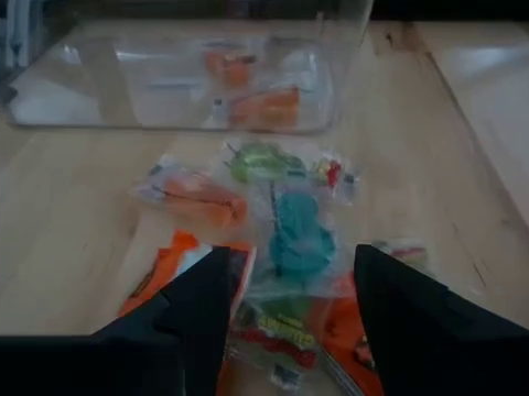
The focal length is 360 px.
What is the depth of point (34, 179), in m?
0.199
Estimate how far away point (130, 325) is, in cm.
6.2
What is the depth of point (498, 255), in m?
0.156
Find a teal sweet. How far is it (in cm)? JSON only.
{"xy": [303, 246], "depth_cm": 13.5}
